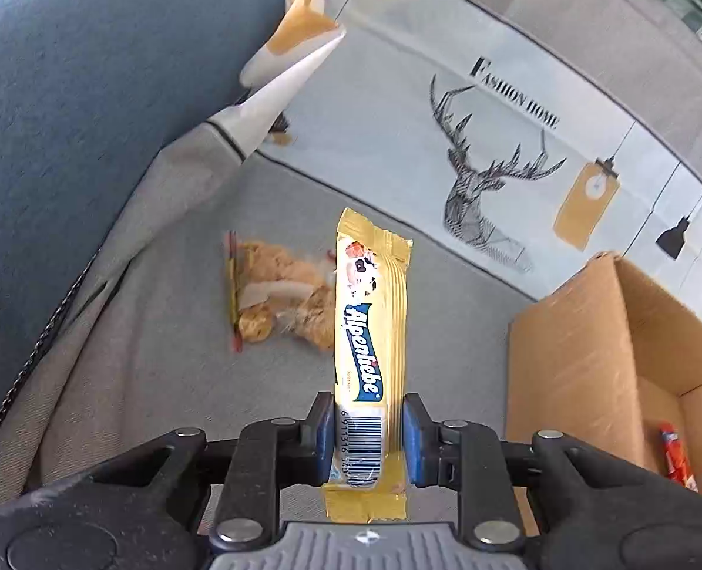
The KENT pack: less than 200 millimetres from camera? Not found.
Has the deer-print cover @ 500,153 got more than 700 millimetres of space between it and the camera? Nope.
